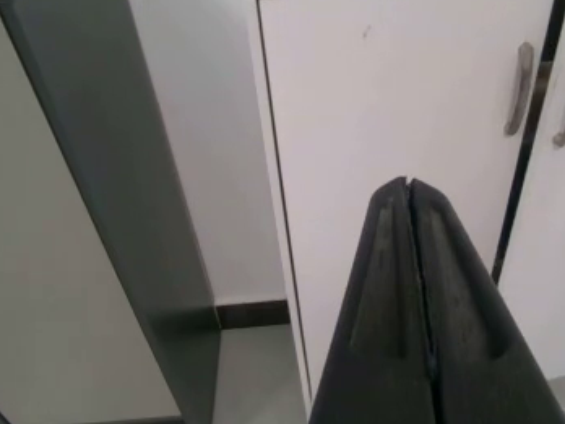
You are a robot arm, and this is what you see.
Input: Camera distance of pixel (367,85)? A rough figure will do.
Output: 44 cm
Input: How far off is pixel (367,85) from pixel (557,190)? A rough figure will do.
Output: 24 cm
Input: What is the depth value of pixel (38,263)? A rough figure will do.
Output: 58 cm
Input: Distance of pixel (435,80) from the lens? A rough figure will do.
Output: 44 cm
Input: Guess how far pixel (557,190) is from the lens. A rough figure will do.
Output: 52 cm
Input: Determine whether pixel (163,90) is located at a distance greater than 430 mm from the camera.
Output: yes
